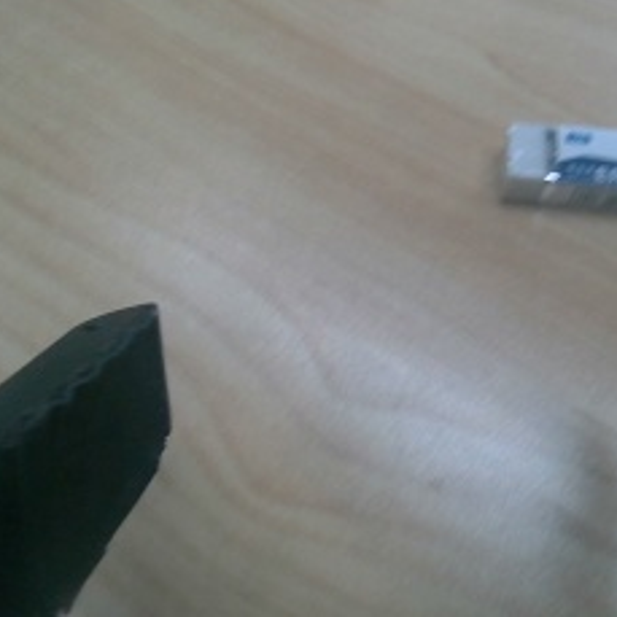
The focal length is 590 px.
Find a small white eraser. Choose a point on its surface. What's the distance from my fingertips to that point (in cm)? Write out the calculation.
Where the fingertips would meet: pixel (425, 327), depth ≈ 11.2 cm
Small white eraser: pixel (599, 168), depth ≈ 14.1 cm
Ahead = object depth − fingertip depth = 14.1 − 11.2 = 2.9 cm
Right of the fingertips ≈ 4.4 cm
Down from the fingertips ≈ -3.7 cm
Straight-line distance = √(ahead² + right² + down²) = √(2.9² + 4.4² + (-3.7)²) = 6.4 cm
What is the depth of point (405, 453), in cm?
12.2
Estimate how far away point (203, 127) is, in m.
0.16
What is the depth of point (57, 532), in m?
0.07
